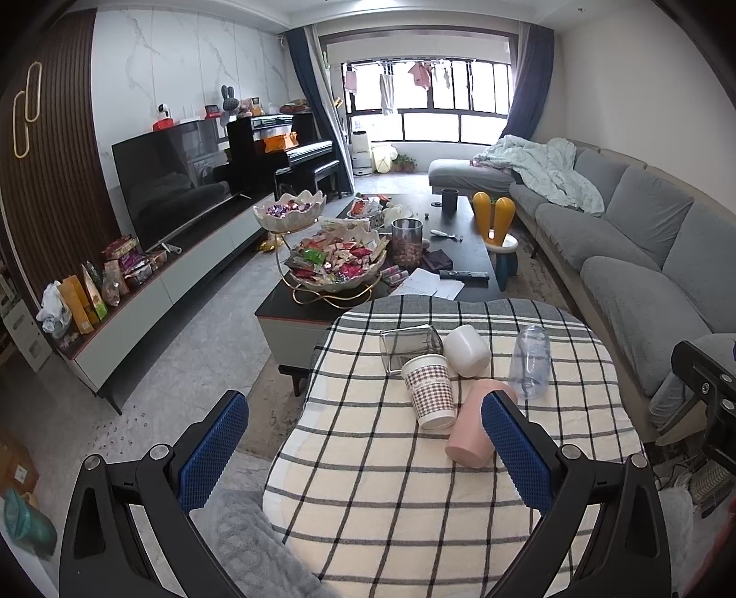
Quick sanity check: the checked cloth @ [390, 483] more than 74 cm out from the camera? nope
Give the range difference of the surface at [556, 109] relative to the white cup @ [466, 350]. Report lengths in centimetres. about 162.5 cm
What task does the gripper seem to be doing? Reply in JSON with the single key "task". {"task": "reaching to pick up or sort the cups and containers in front of it"}
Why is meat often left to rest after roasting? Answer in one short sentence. Resting helps the meat keep more of its juices when it is cut.
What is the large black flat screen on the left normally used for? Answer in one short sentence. It is normally used for watching TV shows and films.
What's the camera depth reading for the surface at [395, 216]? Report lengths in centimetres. about 106.5 cm
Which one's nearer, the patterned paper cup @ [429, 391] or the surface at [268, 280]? the patterned paper cup @ [429, 391]
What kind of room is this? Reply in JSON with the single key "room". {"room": "living room"}
